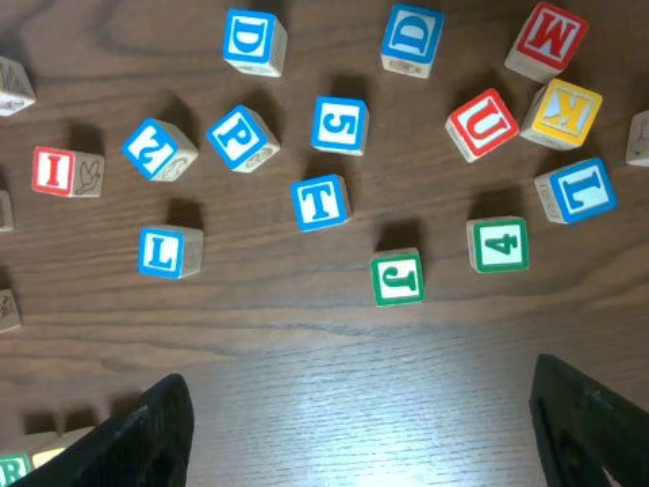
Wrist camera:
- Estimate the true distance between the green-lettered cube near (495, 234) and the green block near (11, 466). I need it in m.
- 0.373 m
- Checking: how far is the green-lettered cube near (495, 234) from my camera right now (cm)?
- 25.6 cm
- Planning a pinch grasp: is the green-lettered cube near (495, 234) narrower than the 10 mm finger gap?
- no
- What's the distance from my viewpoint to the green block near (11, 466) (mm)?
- 314 mm
